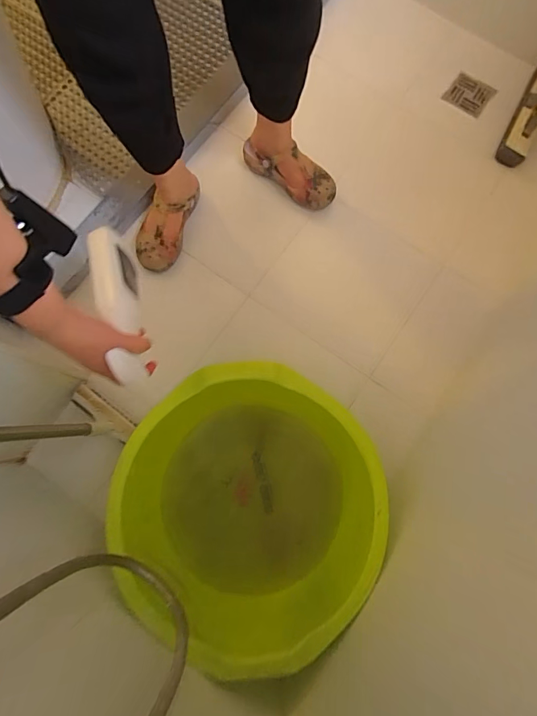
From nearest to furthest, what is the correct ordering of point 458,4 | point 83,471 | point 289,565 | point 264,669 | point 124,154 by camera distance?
point 264,669 → point 289,565 → point 83,471 → point 124,154 → point 458,4

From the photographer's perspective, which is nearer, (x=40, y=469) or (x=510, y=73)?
(x=40, y=469)

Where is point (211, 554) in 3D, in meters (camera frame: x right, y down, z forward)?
(-0.100, 0.346, 0.694)

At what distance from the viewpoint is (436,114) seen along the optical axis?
1.089 metres

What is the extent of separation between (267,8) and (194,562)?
0.891 metres

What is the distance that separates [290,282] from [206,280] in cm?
19.1

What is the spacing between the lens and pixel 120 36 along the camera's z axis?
1.757 ft

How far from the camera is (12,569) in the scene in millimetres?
636

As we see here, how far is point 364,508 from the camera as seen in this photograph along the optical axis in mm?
595

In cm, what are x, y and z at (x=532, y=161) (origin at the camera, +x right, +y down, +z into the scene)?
(66.4, -49.4, 99.2)

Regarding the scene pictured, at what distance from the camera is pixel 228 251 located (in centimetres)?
89.0

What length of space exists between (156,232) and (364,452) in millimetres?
606

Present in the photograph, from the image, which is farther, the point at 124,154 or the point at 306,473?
the point at 124,154

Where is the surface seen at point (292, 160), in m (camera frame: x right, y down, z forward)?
(0.051, -0.425, 0.848)

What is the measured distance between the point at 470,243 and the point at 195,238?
2.112ft

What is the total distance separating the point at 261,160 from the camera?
880 mm

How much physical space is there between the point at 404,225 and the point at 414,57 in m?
0.512

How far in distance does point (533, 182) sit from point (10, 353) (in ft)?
3.933

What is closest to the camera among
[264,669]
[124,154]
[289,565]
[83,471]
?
[264,669]

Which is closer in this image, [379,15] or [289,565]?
[289,565]

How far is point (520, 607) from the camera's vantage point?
55.7 cm

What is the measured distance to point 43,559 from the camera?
67.4 cm

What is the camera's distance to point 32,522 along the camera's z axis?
0.678m
